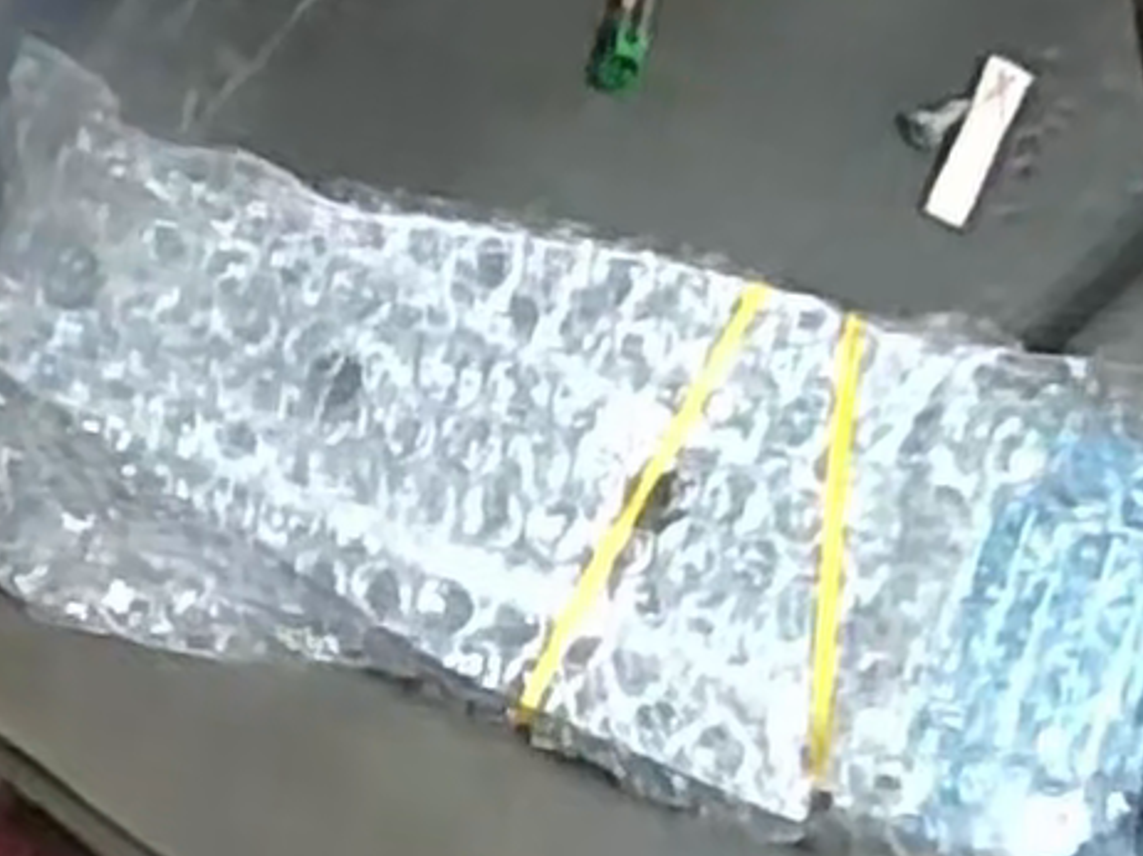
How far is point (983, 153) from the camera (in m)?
0.265
